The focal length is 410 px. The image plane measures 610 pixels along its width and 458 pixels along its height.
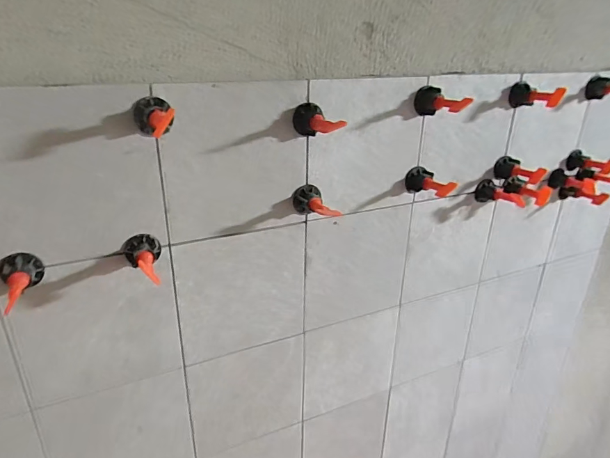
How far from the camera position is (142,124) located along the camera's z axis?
0.34 meters

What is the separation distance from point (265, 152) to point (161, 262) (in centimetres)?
14.9

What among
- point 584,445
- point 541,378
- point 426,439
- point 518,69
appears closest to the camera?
point 518,69

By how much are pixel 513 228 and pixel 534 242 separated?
0.06 metres

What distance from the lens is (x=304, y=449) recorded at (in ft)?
1.97

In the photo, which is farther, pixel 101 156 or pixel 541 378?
pixel 541 378

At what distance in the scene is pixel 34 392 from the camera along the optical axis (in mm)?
387

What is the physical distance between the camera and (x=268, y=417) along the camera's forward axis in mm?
544

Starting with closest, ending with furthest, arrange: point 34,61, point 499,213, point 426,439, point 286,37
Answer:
point 34,61
point 286,37
point 499,213
point 426,439

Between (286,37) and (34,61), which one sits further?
(286,37)

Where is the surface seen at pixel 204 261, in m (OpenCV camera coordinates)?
(-0.104, 0.033, 0.417)

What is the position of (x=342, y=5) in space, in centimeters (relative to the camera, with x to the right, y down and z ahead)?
(3.7, -22.5, 41.4)

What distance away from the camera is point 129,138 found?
0.34m

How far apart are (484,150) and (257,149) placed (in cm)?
31.8

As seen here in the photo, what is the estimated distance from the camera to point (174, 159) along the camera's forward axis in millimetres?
367

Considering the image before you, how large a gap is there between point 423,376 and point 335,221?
0.35 m

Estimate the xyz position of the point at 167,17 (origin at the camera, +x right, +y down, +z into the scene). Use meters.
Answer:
(-0.119, -0.182, 0.345)

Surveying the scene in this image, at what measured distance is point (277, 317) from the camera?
0.49 meters

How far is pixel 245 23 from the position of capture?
37.7 centimetres

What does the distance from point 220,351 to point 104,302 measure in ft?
0.48

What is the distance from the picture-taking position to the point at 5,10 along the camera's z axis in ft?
0.97

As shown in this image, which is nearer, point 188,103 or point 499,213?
point 188,103

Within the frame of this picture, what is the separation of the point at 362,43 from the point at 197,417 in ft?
1.53
